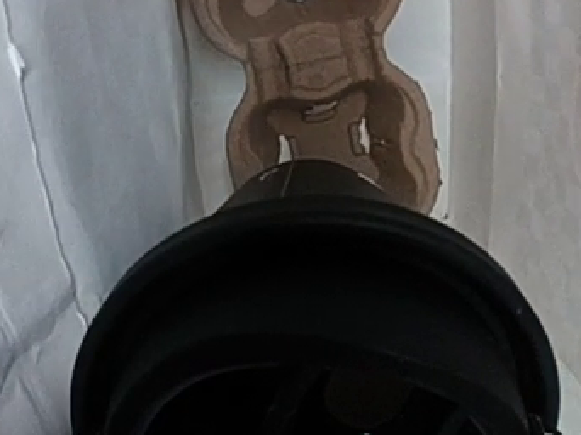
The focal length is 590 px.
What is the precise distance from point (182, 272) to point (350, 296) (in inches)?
1.00

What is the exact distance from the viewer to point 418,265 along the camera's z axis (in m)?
0.088

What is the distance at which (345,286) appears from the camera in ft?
0.270

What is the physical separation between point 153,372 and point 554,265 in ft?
0.690

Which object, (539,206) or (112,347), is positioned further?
(539,206)

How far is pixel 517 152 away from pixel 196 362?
0.217 m

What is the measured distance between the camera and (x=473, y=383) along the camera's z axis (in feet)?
0.243

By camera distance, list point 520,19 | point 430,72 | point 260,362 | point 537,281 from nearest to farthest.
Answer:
point 260,362 → point 520,19 → point 537,281 → point 430,72

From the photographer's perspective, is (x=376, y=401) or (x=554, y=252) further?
(x=554, y=252)

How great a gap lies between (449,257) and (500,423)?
1.03 inches

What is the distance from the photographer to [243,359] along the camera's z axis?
75 mm

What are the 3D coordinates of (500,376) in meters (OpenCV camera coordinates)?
(0.030, 0.024, 0.080)

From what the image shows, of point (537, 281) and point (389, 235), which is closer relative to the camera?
point (389, 235)

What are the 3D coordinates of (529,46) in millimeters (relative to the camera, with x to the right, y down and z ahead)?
(102, -71, 228)

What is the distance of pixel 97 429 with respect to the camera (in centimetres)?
8.9

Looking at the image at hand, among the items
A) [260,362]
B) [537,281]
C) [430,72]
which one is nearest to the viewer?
[260,362]

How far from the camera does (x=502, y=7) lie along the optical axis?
0.793 feet

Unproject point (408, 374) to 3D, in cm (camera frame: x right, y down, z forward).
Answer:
(1.5, 2.0, 7.3)

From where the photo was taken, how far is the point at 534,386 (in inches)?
3.66

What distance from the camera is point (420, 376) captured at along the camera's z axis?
2.88 inches

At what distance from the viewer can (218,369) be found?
76mm
